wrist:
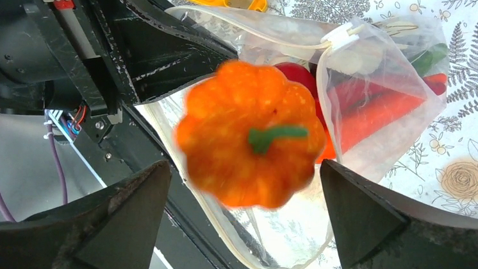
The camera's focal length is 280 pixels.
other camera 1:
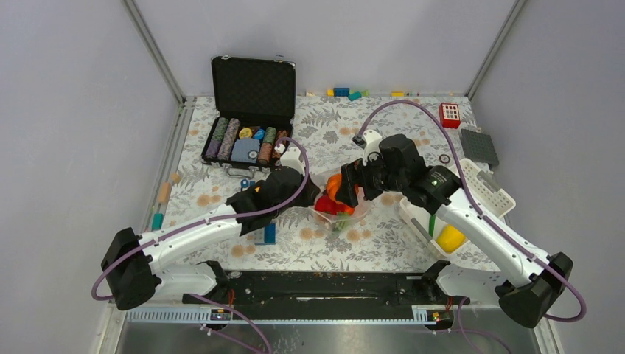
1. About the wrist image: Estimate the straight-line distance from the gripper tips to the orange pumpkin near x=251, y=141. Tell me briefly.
The orange pumpkin near x=251, y=141 is 1.8 cm away.
